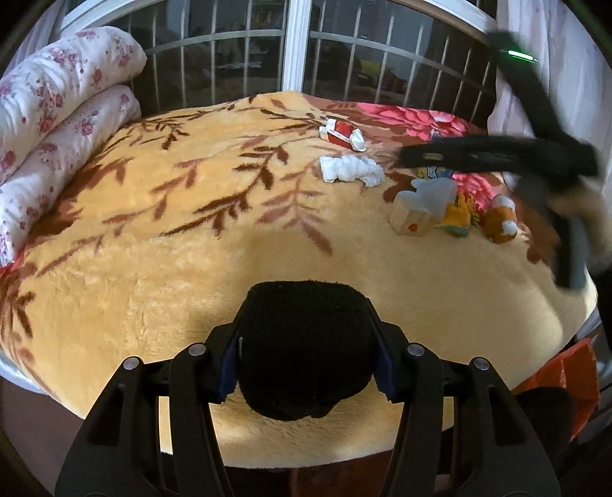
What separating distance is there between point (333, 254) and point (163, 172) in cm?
26.0

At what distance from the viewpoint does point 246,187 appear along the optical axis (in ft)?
0.881

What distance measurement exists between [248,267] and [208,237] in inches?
2.17

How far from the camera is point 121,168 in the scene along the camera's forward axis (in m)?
0.273

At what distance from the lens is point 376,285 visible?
0.172 meters

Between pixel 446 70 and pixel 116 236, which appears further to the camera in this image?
pixel 446 70

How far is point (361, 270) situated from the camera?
184 millimetres

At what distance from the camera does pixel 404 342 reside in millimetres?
83

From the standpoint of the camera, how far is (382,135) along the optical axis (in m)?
0.454

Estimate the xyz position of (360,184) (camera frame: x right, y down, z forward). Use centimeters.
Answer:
(7.2, -8.8, 30.9)

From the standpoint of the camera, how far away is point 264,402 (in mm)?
76

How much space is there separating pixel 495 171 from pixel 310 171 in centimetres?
24.1

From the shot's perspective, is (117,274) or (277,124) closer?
(117,274)

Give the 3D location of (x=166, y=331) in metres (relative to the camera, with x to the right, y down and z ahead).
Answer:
(-0.092, 0.054, 0.126)

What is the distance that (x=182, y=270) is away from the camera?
16.5 cm

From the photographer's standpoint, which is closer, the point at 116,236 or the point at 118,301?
the point at 118,301

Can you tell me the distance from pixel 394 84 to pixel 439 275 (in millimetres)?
740

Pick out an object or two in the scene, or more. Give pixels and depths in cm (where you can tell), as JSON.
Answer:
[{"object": "red-and-white wrapper", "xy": [342, 134], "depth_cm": 35.6}, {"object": "barred window", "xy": [306, 57]}, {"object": "wooden block", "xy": [411, 220], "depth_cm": 23.6}, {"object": "orange bag", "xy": [562, 379]}, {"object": "yellow blanket", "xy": [172, 237], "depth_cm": 19.4}, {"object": "crumpled white tissue", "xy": [350, 170], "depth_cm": 29.0}]
